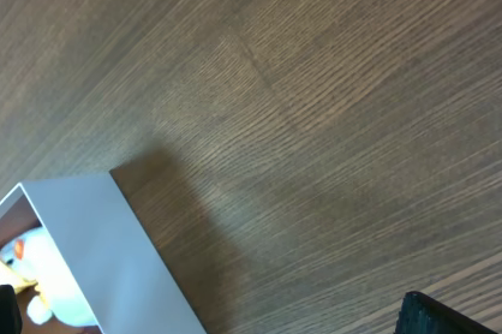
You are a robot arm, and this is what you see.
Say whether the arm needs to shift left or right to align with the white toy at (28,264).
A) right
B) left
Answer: B) left
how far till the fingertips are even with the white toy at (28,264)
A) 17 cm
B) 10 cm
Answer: A) 17 cm
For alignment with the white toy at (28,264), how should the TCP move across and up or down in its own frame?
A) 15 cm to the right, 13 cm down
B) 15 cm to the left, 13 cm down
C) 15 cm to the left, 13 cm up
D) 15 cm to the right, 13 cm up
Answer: B) 15 cm to the left, 13 cm down
